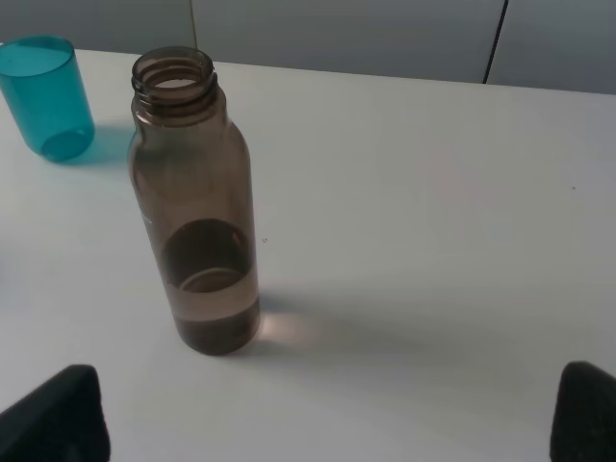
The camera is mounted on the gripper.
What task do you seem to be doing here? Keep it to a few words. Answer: Possibly reaching for tabletop drinkware
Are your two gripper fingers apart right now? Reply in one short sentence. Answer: Yes, they are wide apart.
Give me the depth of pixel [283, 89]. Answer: About 660mm
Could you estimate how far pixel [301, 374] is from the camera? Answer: About 419mm
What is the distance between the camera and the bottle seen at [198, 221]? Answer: About 325mm
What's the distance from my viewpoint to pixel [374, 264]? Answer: About 490mm
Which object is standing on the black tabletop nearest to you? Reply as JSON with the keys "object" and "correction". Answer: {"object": "a see-through brown container with an open threaded neck", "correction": "The tabletop is white or pale grey, not black."}
